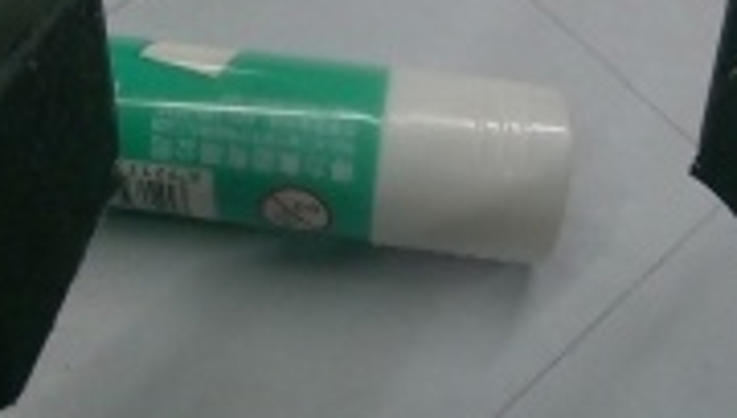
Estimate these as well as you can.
Measured from the camera, the glue stick at pixel <305, 157> is 11.9 centimeters away.
The camera sees the spot at <235, 293> at a depth of 13.6 centimeters.
The camera sees the spot at <608, 182> at a depth of 14.5 centimeters.
